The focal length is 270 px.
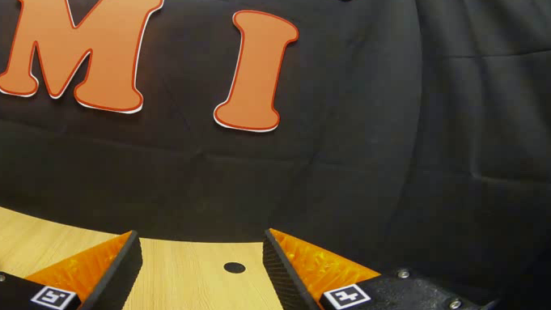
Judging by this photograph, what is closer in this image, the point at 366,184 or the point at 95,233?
the point at 95,233

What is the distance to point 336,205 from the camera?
80.3cm

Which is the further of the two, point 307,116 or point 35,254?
point 307,116

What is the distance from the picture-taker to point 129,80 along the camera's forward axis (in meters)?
0.440

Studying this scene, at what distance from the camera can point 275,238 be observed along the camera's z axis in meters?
0.146

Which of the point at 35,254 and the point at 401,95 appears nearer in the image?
the point at 35,254

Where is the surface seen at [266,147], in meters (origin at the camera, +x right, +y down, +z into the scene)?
(-0.021, -0.020, 0.630)

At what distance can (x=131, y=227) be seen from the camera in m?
0.571

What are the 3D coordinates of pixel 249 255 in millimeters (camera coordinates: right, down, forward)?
(-54, 323, 685)

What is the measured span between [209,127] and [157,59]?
0.666 feet

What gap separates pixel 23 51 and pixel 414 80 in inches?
42.79

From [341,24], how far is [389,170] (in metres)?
0.527

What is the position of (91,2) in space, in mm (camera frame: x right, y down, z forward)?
(-360, -356, 341)

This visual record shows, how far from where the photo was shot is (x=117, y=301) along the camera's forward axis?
89 millimetres

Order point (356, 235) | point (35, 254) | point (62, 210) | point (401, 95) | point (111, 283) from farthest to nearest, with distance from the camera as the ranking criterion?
point (356, 235) > point (401, 95) > point (62, 210) > point (35, 254) > point (111, 283)

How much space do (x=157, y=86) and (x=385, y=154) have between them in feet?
2.274

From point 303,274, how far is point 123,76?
51.3 centimetres

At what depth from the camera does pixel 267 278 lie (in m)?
0.589

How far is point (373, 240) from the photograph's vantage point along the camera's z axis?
2.859 ft

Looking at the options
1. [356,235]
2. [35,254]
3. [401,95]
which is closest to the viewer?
[35,254]

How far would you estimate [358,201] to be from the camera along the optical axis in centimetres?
82.9

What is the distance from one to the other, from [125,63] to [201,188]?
373mm

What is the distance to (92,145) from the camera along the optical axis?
1.490ft
